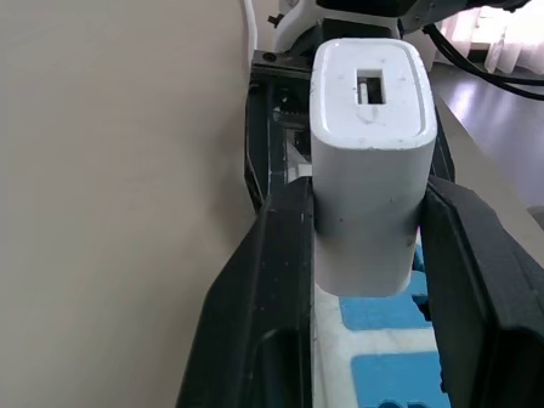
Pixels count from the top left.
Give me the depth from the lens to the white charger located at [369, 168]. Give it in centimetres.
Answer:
Somewhere near 8.6 centimetres.
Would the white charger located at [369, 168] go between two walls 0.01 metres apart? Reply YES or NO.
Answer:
NO
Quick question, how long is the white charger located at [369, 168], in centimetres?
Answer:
Roughly 5.8 centimetres.
